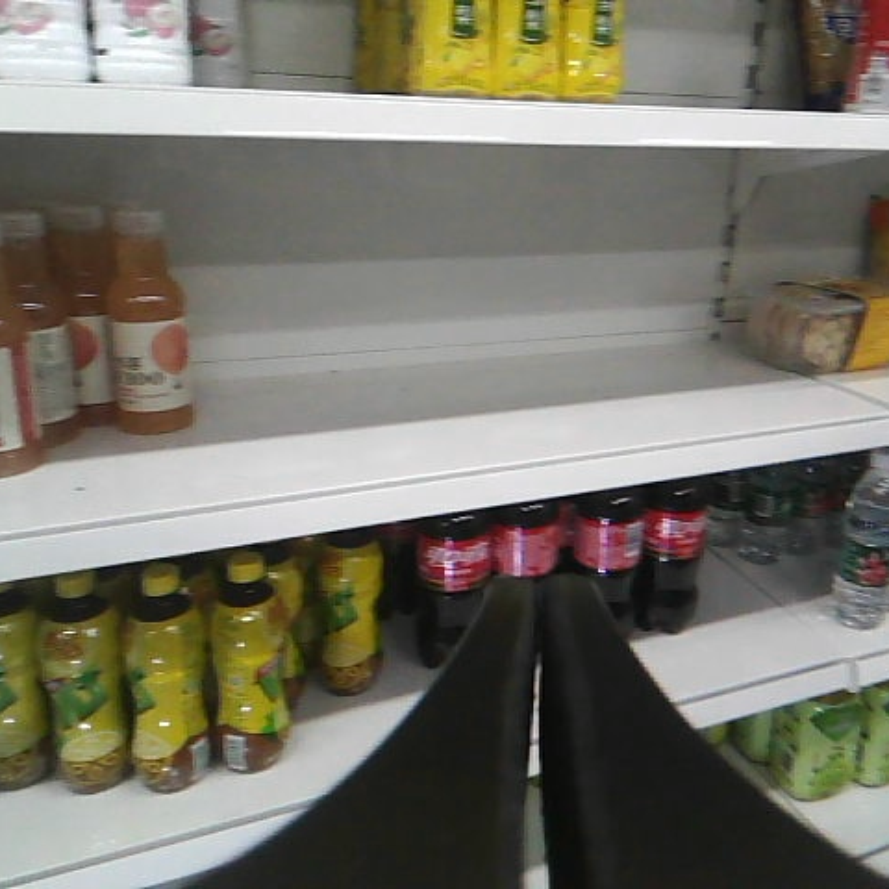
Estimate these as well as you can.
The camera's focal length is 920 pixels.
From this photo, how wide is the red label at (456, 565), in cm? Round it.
Looks like 7 cm.

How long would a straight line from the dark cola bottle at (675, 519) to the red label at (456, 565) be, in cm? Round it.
roughly 25 cm

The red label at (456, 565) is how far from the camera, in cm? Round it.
Roughly 95 cm.

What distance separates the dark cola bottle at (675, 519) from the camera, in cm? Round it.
It's about 103 cm away.

